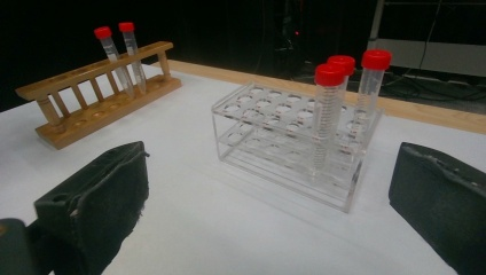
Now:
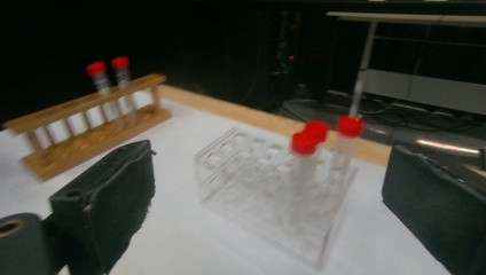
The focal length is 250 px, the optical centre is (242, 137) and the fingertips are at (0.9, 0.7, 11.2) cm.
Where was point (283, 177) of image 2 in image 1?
[305, 121]
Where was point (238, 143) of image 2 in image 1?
[256, 94]
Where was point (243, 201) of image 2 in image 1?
[264, 150]
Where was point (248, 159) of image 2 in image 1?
[267, 107]
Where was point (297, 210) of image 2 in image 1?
[322, 153]
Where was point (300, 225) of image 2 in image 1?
[326, 168]
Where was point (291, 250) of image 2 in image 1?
[317, 196]
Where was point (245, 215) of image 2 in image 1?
[267, 165]
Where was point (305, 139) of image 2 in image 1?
[331, 69]
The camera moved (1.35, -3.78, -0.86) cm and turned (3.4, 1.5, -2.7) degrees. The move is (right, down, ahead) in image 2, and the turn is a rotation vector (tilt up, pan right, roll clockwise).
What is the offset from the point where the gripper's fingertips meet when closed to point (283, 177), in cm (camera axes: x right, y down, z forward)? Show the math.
Same point in image 1: (305, 121)
Lens distortion: small
Without the rotation = (305, 121) rotated by (-3.4, -1.5, 2.7) degrees = (298, 139)
Shift in y = 139 − 177 = -38 px
Pixels from centre = 139 − 137 = 2 px
Depth = (focal length × move down − pixels from centre × move ahead) ÷ shift = (250 × (-3.78) − 2 × (-0.86)) ÷ (-38) = (-945 − (-1.72)) ÷ (-38) = -943.28 ÷ (-38) = 24.8 cm
Right of the camera = (x − centre x) × depth ÷ focal length = (283 − 242) × 24.8 ÷ 250 = 4.1 cm
Down from the camera = (y − centre y) × depth ÷ focal length = (177 − 137) × 24.8 ÷ 250 = 4.0 cm
Offset = (right, down, depth) − fingertips = (4.1, 4.0, 24.8) − (0.9, 0.7, 11.2) = (3.2, 3.3, 13.6) cm
Is that point where the fingertips would close? no
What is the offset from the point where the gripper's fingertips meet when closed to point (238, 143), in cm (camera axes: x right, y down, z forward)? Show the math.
Same point in image 1: (256, 94)
Lens distortion: small
Without the rotation = (256, 94) rotated by (-3.4, -1.5, 2.7) degrees = (251, 110)
Shift in y = 110 − 143 = -33 px
Pixels from centre = 110 − 137 = -27 px
Depth = (focal length × move down − pixels from centre × move ahead) ÷ shift = (250 × (-3.78) − (-27) × (-0.86)) ÷ (-33) = (-945 − 23.22) ÷ (-33) = -968.22 ÷ (-33) = 29.3 cm
Right of the camera = (x − centre x) × depth ÷ focal length = (238 − 242) × 29.3 ÷ 250 = -0.5 cm
Down from the camera = (y − centre y) × depth ÷ focal length = (143 − 137) × 29.3 ÷ 250 = 0.7 cm
Offset = (right, down, depth) − fingertips = (-0.5, 0.7, 29.3) − (0.9, 0.7, 11.2) = (-1.4, 0.0, 18.1) cm
Is that point where the fingertips would close? no
